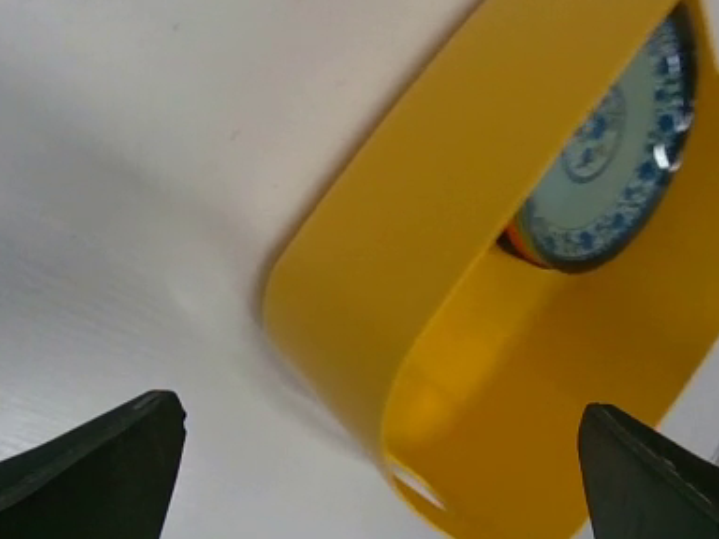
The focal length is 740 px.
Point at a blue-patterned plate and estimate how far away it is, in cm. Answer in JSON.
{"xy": [607, 180], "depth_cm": 41.3}
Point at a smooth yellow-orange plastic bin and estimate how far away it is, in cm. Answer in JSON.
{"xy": [463, 358], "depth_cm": 46.3}
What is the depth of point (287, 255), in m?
0.328
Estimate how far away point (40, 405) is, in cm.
29.8
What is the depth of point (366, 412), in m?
0.272
